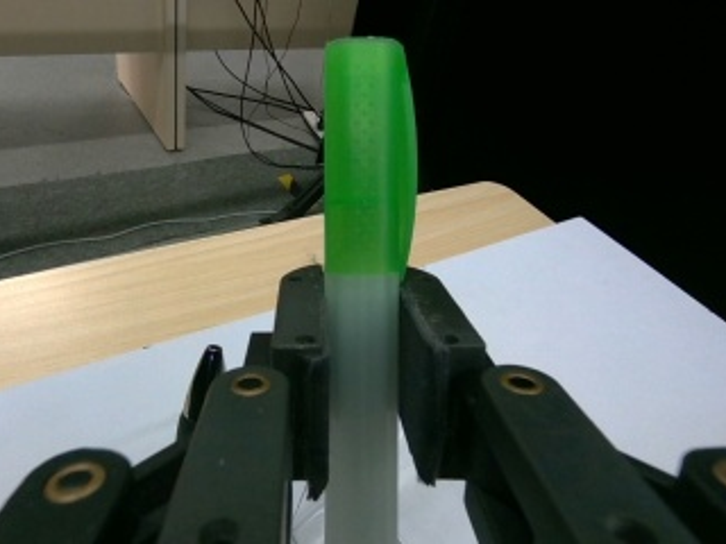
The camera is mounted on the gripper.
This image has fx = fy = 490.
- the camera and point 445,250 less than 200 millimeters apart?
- No
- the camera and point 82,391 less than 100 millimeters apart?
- No
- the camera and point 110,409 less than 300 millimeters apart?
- Yes
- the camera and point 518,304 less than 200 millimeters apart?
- No
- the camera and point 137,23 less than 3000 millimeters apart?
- Yes
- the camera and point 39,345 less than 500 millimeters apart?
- Yes
